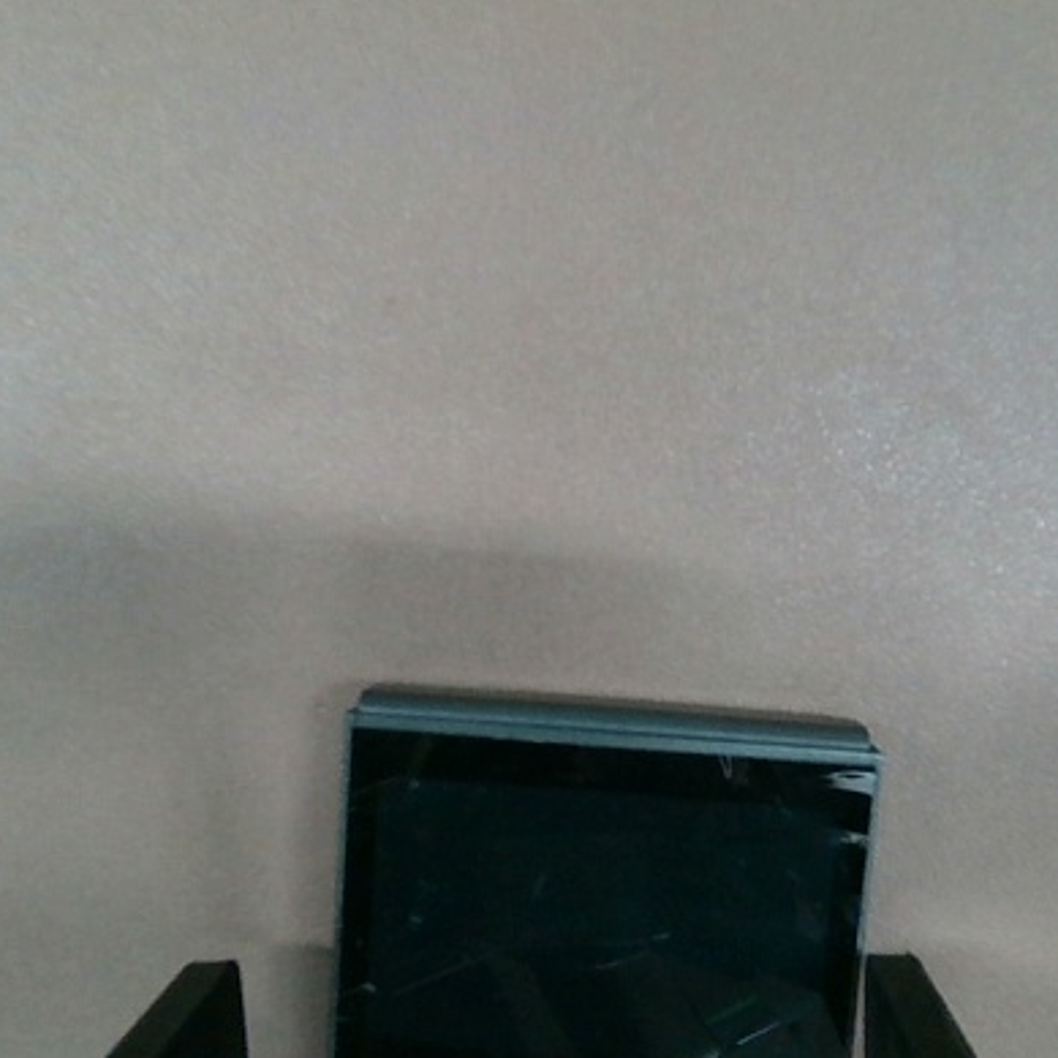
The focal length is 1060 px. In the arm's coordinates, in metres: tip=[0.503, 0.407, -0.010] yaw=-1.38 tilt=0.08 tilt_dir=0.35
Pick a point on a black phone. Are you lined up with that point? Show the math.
Black phone: pixel (605, 947)
Going straight down, the gripper lands at: (554, 977)
Offset right in the image ≈ 0.009 m
Offset up in the image ≈ 0.014 m
Image right, in the arm's axes = (cos(yaw), sin(yaw)) = (cos(-1.38), sin(-1.38)) = (0.190, -0.982)
Image up, in the arm's axes = (-sin(yaw), cos(yaw)) = (0.982, 0.190)
Move = offset right × image right + offset up × image up = 0.009 × (0.190, -0.982) + 0.014 × (0.982, 0.190) = (0.015, -0.006) m
New position = tip + move = (0.503, 0.407) + (0.015, -0.006) = (0.518, 0.401) m
Distance to move = √(0.015² + (-0.006)²) = 0.016 m
Lined up (within 0.02 m)? 0.016 < 0.02, so yes
